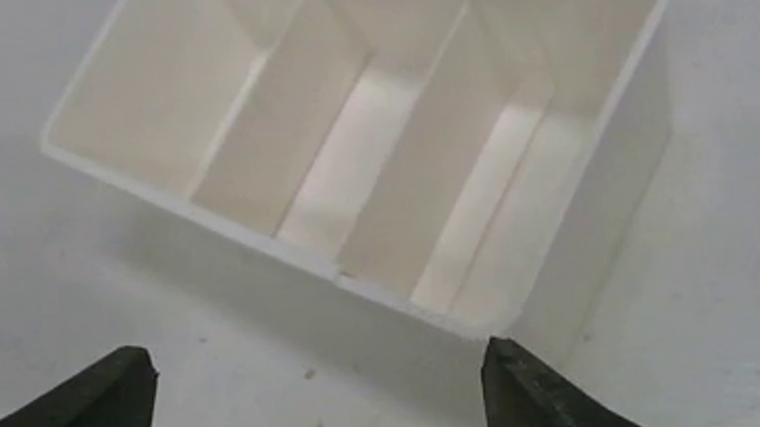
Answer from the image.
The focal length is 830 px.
* **the white tray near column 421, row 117 horizontal side vs hand:** right
* **forward gap from fingertips along the tool axis to the white tray:** 0.175 m
